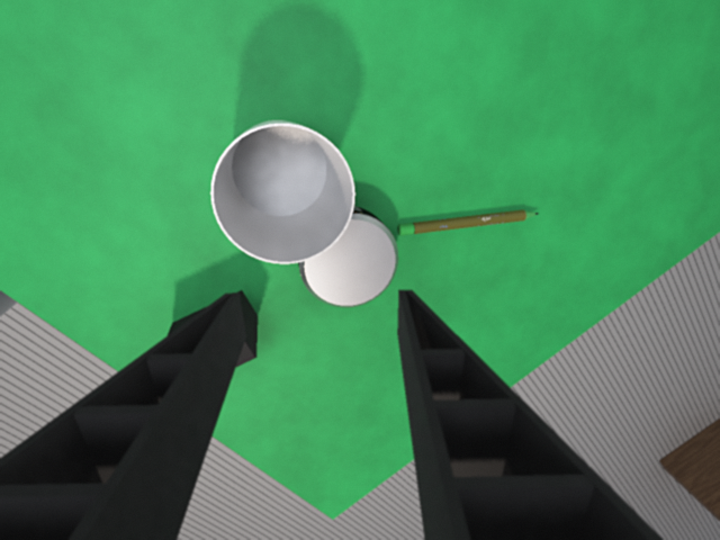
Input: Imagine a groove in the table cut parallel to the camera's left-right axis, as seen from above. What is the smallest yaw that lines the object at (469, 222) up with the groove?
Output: 3 degrees
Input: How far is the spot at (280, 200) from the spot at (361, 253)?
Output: 81 mm
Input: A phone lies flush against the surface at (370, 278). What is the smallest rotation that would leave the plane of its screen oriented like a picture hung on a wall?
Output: 90 degrees
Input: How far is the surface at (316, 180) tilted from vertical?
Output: 90 degrees
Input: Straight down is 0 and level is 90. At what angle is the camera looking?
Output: 26 degrees
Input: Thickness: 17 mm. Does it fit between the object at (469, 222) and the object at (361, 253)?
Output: no
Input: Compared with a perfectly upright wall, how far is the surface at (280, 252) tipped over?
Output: 1 degree
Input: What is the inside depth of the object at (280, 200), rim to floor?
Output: 99 mm
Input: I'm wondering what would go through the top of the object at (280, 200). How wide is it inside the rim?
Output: 82 mm
